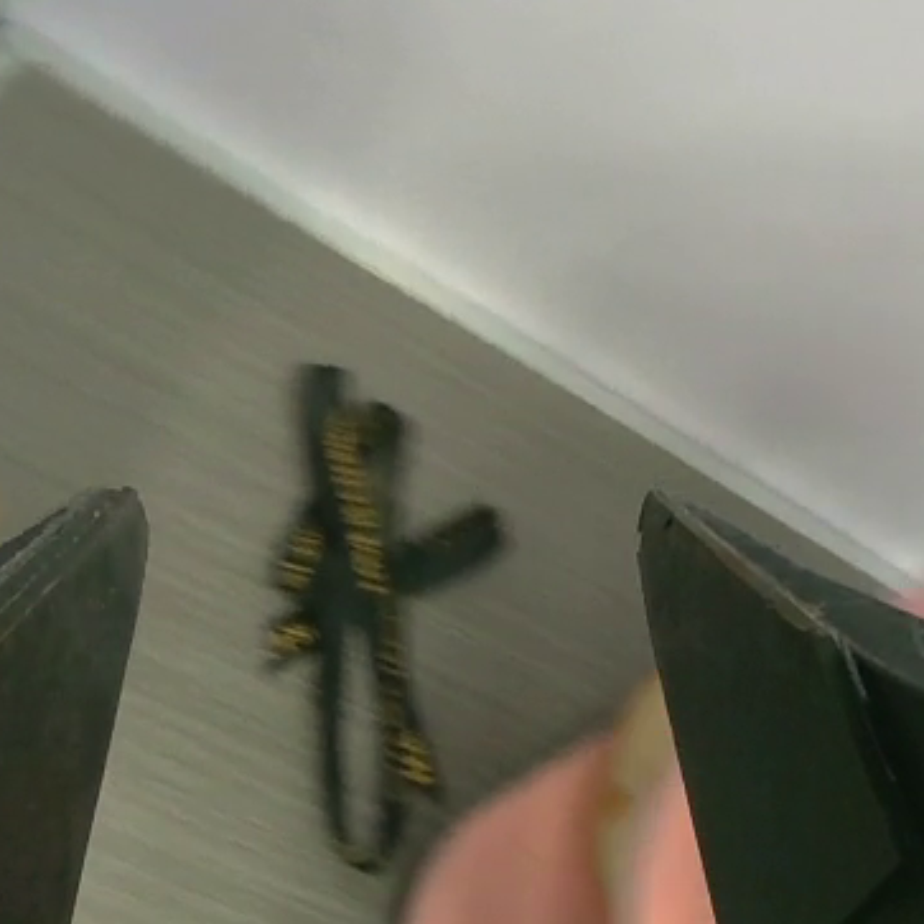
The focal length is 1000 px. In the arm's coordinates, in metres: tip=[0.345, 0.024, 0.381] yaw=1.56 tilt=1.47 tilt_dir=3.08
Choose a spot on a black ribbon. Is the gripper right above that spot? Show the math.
Black ribbon: pixel (344, 563)
Where the gripper would land: (9, 856)
Offset right in the picture ≈ 0.145 m
Offset up in the picture ≈ 0.159 m
Picture right, in the arm's axes = (cos(yaw), sin(yaw)) = (cos(1.56), sin(1.56)) = (0.011, 1.000)
Picture up, in the arm's axes = (-sin(yaw), cos(yaw)) = (-1.000, 0.011)
Move = offset right × picture right + offset up × picture up = 0.145 × (0.011, 1.000) + 0.159 × (-1.000, 0.011) = (-0.157, 0.147) m
Target = tip + move = (0.345, 0.024) + (-0.157, 0.147) = (0.188, 0.171) m
Distance to move = √((-0.157)² + 0.147²) = 0.215 m
Lined up (within 0.02 m)? 0.215 ≥ 0.02, so no
